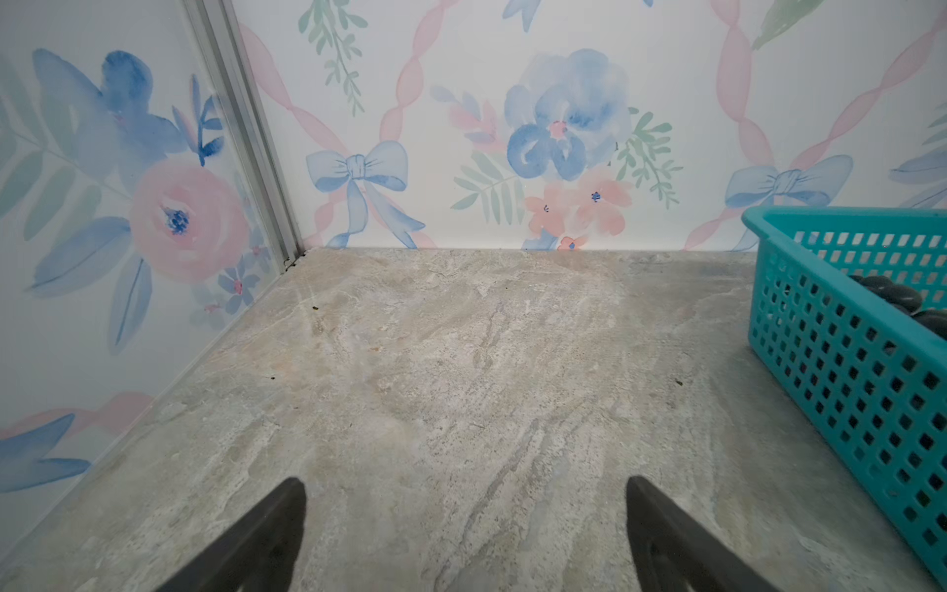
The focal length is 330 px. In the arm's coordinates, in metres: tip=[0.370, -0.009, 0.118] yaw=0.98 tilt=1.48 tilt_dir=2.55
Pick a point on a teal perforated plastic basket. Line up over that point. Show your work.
Teal perforated plastic basket: pixel (856, 362)
Going straight down, the gripper lands: below the picture
Offset right in the picture ~ 0.214 m
Offset up in the picture ~ 0.082 m
Picture right, in the arm's axes = (cos(yaw), sin(yaw)) = (cos(0.98), sin(0.98)) = (0.557, 0.830)
Picture up, in the arm's axes = (-sin(yaw), cos(yaw)) = (-0.830, 0.557)
Move = offset right * picture right + offset up * picture up = 0.214 * (0.557, 0.830) + 0.082 * (-0.830, 0.557) = (0.051, 0.223) m
New position = tip + move = (0.370, -0.009) + (0.051, 0.223) = (0.421, 0.214) m
Length of the move = sqrt(0.051**2 + 0.223**2) = 0.229 m
Already lined up (within 0.02 m)? 0.229 >= 0.02, so no
